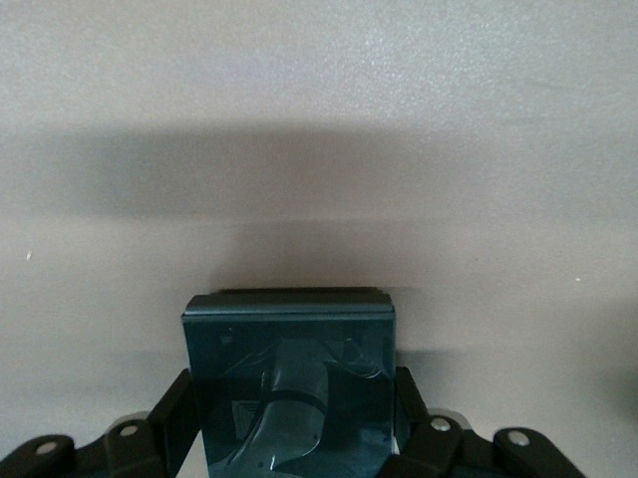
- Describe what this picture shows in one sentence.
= A gripper with a boxy centre piece and jointed side arms reaches in from the bottom over a plain, pale grey surface with soft shadows and a few tiny specks.
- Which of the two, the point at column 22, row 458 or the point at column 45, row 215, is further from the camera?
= point at column 45, row 215
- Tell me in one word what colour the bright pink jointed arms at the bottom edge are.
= Black
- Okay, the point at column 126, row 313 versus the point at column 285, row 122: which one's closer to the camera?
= point at column 285, row 122
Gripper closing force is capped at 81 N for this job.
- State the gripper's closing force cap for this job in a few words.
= 81 N
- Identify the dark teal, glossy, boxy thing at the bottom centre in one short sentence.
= It looks like part of the gripper, with a shiny, see-through-looking front.
